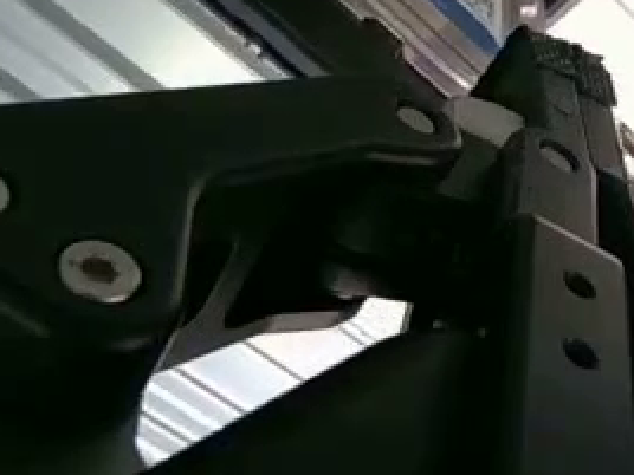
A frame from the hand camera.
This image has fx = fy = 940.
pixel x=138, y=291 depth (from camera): 3.0 in.
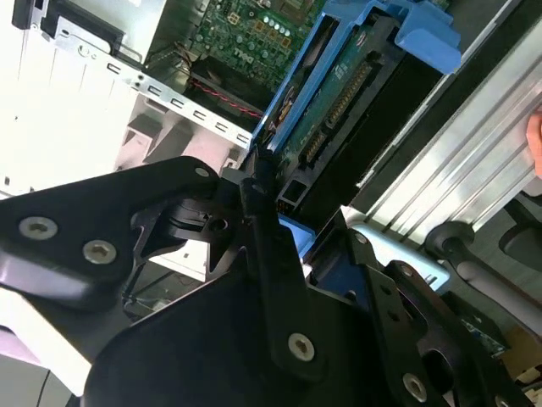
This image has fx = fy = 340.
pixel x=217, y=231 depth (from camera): 4.4 in.
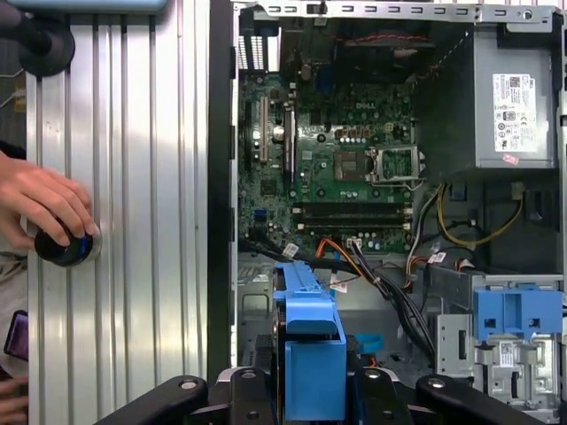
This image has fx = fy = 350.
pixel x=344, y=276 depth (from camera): 17.1 in.
